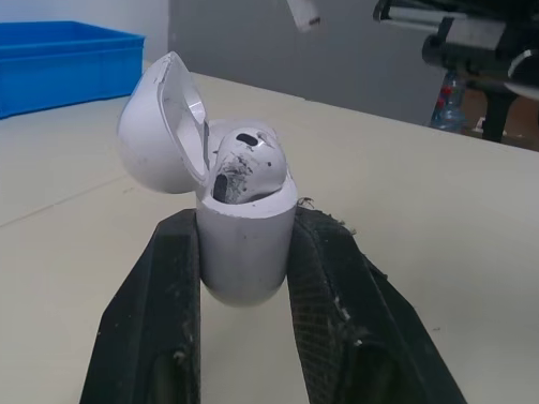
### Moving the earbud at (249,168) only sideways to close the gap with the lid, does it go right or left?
Left

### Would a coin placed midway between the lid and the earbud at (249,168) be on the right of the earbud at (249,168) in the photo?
No

